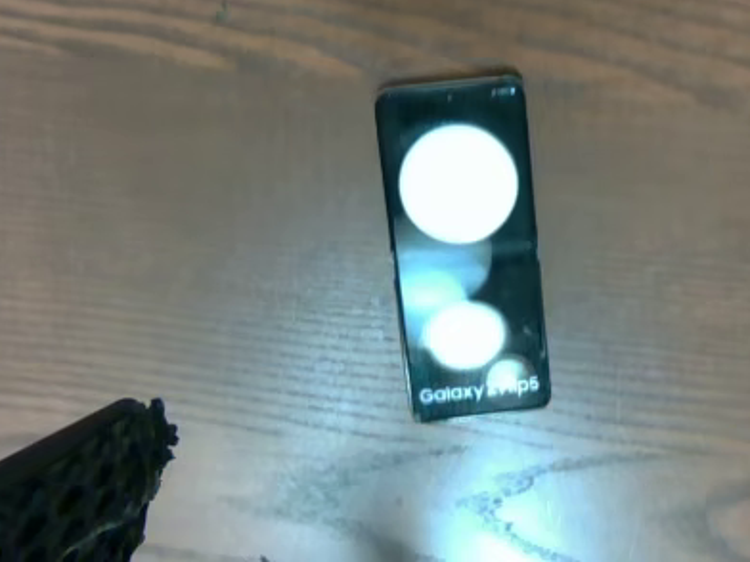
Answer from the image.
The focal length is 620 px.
The estimate for the length of the phone is 16 centimetres.
Width-wise, the phone comes in at 7 centimetres.
